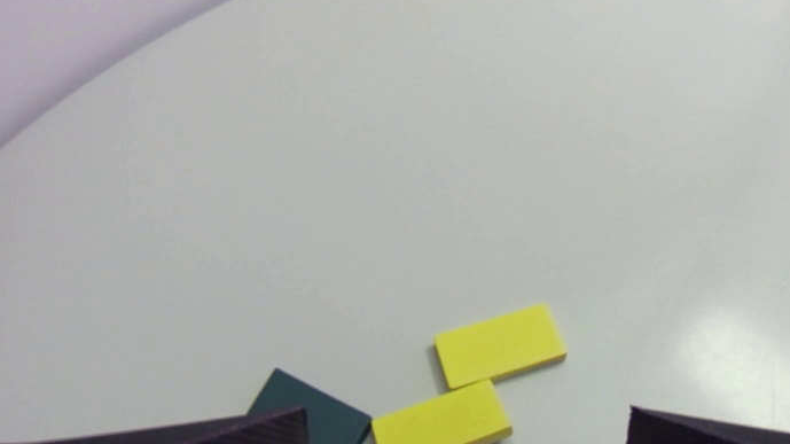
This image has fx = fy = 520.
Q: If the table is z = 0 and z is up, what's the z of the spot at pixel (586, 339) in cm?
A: Its height is 0.0 cm.
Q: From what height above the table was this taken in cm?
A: It's 16.7 cm up.
